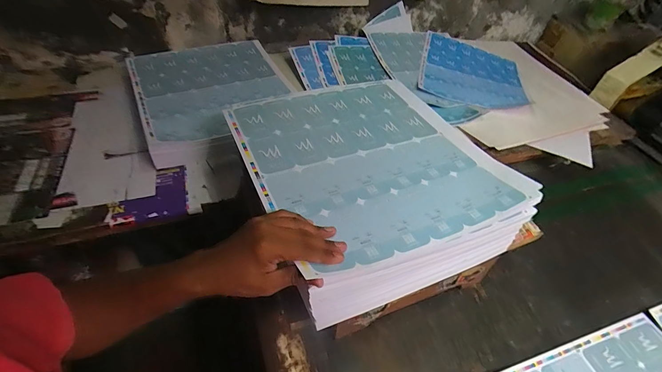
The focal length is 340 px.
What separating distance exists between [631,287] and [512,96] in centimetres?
59.7

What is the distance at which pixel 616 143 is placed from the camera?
982 mm

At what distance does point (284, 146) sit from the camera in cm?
55.1

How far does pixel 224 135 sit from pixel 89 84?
53.3 cm

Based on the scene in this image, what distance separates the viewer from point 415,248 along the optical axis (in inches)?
16.71

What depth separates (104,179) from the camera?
700 mm

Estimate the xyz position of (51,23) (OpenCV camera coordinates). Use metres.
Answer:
(-0.813, -0.472, 0.980)

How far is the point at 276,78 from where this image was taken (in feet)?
2.98

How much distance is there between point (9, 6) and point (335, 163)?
3.517ft

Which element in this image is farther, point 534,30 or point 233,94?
point 534,30

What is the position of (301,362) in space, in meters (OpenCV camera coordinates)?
(-0.048, 0.290, 0.554)

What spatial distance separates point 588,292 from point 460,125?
0.47 metres

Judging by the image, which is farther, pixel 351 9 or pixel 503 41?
pixel 503 41

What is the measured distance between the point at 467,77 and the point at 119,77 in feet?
3.50

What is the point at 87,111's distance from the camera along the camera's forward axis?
86.9 cm

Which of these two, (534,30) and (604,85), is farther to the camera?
(534,30)

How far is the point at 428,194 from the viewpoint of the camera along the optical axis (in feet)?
1.60

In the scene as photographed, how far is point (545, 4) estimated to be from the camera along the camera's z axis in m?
1.30

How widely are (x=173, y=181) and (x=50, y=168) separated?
0.903 feet

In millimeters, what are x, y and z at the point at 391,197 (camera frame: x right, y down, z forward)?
(86, 16, 482)

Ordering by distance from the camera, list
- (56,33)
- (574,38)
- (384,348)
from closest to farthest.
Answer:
1. (384,348)
2. (56,33)
3. (574,38)

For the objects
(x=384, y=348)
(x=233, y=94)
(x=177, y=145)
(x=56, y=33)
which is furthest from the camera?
(x=56, y=33)

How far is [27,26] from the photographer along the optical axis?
96.2 centimetres
